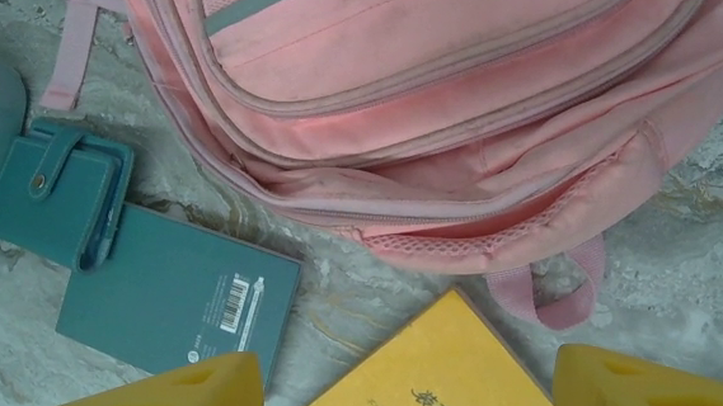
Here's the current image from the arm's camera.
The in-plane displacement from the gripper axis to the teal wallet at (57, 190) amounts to 21 centimetres to the left and 6 centimetres down.
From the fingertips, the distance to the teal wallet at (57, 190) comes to 30 centimetres.
